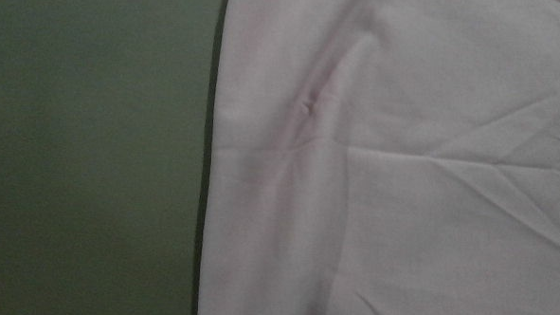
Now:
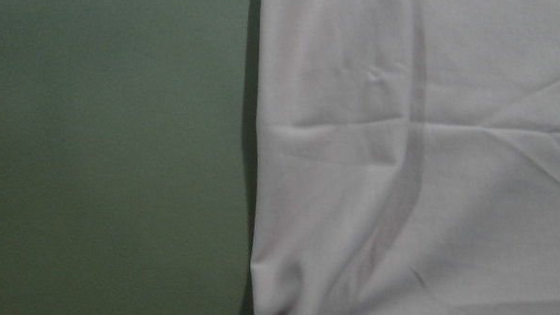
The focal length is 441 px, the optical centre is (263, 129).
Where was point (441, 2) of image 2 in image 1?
[396, 39]
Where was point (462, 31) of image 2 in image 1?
[415, 67]
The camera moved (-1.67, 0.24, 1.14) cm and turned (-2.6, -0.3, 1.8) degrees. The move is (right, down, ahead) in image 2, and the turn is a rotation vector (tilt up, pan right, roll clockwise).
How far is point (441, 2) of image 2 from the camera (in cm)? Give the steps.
In image 1: (396, 39)
Lens distortion: small
With the camera's turn undone = (396, 39) rotated by (2.6, 0.3, -1.8) degrees = (397, 14)
Shift in x = 397 − 441 = -44 px
Pixels from centre = 397 − 263 = 134 px
Depth = (focal length × move right − pixels from centre × move ahead) / shift = (441 × (-1.67) − 134 × 1.14) / (-44) = (-736.47 − 152.76) / (-44) = -889.23 / (-44) = 20.2 cm
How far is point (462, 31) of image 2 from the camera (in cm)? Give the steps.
In image 1: (415, 67)
Lens distortion: small
With the camera's turn undone = (415, 67) rotated by (2.6, 0.3, -1.8) degrees = (416, 41)
Shift in x = 416 − 462 = -46 px
Pixels from centre = 416 − 263 = 153 px
Depth = (focal length × move right − pixels from centre × move ahead) / shift = (441 × (-1.67) − 153 × 1.14) / (-46) = (-736.47 − 174.42) / (-46) = -910.89 / (-46) = 19.8 cm
